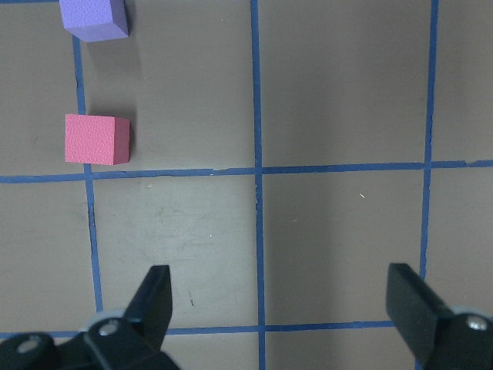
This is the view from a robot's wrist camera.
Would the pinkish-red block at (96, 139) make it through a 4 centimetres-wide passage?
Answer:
No.
